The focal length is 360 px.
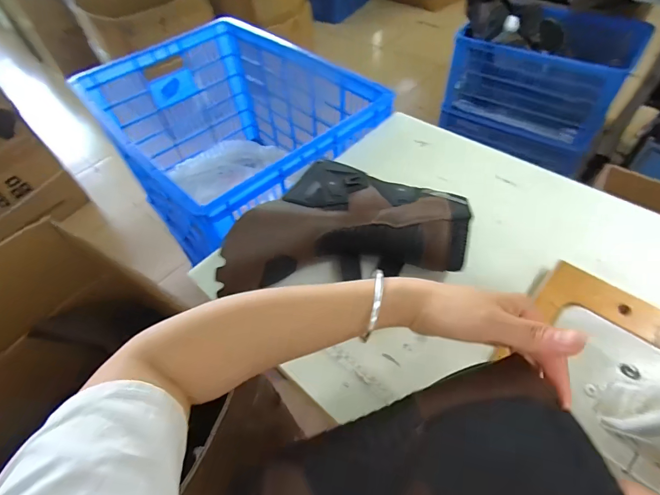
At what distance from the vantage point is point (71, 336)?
3.405 ft

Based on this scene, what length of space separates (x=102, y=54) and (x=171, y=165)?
126.5cm

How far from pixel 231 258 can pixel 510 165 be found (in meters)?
0.49

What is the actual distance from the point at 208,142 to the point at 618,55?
1.62 meters

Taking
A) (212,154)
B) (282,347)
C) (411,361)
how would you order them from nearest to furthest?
(282,347) < (411,361) < (212,154)

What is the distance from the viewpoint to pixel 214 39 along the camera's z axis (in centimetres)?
105.8

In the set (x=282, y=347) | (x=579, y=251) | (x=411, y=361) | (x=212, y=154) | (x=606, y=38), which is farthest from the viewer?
(x=606, y=38)

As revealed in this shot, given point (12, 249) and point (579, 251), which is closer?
point (579, 251)

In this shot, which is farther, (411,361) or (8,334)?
(8,334)

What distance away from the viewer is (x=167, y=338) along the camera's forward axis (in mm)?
280

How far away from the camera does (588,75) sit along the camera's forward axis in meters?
1.26

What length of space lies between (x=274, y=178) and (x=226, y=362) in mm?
416

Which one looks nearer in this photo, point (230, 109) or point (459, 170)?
point (459, 170)

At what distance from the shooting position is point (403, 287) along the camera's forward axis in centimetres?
29.4

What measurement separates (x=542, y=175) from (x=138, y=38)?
1747 mm

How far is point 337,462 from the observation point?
26.7cm

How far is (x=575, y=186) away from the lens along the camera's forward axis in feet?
1.87

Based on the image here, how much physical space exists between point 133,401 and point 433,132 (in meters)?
0.66

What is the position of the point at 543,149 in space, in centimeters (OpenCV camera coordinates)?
(86.7, -39.7, 148.6)

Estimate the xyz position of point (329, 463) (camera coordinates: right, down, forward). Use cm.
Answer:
(-0.1, 16.2, 27.0)

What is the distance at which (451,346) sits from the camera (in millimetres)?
441

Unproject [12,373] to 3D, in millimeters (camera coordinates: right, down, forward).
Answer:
(-838, 333, 941)

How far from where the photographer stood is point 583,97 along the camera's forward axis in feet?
4.26
